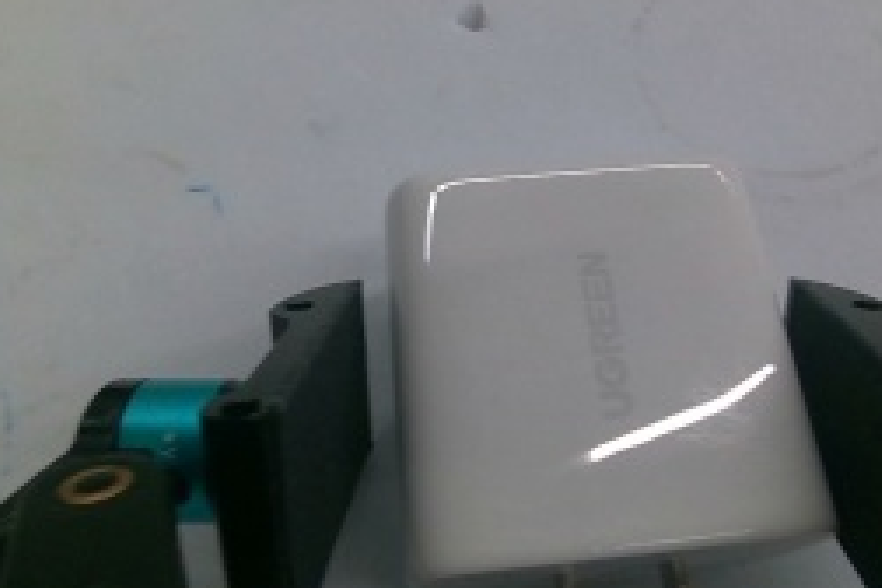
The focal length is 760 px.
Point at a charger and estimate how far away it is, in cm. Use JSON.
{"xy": [607, 428], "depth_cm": 8.1}
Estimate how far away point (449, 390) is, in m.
0.082
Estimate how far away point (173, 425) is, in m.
0.073
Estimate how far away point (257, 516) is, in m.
0.068
